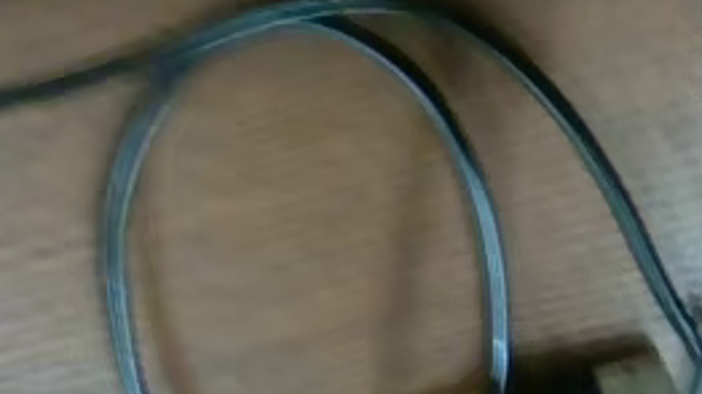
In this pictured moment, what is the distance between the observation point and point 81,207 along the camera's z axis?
15.7cm

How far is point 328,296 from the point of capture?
0.157 m

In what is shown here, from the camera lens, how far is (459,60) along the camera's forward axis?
0.456 ft

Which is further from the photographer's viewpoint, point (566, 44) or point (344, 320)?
point (344, 320)

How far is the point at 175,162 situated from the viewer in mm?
151

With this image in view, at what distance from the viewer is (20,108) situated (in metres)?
0.152

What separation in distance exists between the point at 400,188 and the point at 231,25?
0.037 metres

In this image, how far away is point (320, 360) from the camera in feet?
0.532

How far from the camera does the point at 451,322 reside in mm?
156

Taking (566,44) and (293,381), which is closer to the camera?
(566,44)

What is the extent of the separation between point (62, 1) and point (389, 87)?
0.052 m

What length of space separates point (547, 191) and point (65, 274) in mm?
86

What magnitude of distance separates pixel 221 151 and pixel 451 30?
0.043 m

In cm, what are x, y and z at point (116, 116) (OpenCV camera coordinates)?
(-3.7, -1.3, 15.0)

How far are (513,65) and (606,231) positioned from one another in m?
0.034

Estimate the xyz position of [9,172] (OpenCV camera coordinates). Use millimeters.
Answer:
(-56, -4, 156)

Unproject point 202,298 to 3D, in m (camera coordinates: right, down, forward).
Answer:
(-0.026, 0.018, 0.160)

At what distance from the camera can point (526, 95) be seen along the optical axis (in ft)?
0.457

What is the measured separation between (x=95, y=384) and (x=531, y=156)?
0.092 m

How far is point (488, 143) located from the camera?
5.63 inches
